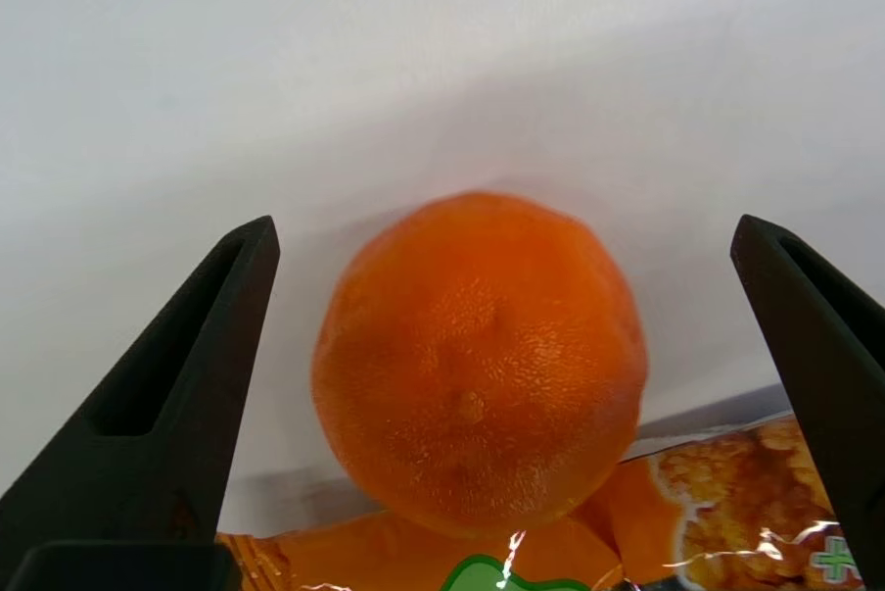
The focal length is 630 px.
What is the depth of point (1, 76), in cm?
17.4
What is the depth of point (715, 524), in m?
0.158
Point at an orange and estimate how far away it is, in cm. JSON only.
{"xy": [481, 361], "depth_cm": 11.4}
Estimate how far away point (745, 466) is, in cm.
16.3
